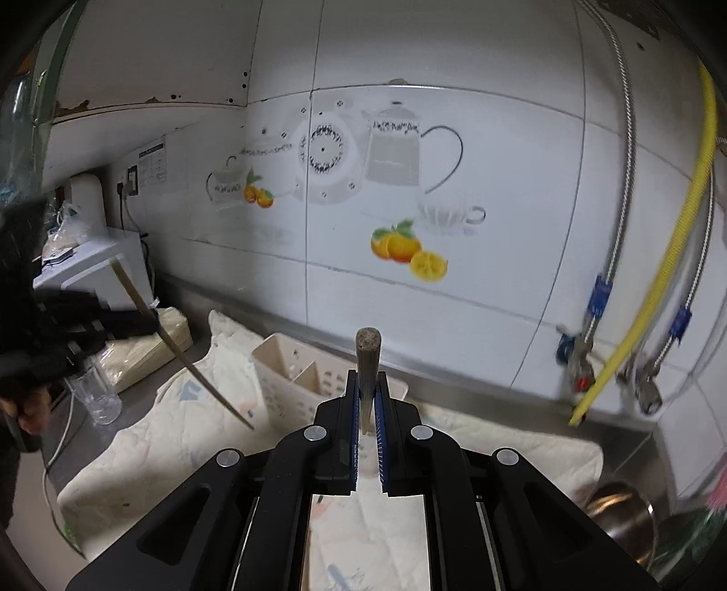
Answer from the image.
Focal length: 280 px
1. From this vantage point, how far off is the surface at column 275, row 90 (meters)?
0.294 meters.
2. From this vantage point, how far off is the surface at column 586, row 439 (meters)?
0.292 meters.
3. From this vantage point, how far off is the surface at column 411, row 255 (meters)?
0.333 meters.
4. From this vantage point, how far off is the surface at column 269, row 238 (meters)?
0.413 meters.
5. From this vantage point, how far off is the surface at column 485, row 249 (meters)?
0.291 meters.
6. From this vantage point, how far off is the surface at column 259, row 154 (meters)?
0.353 meters.
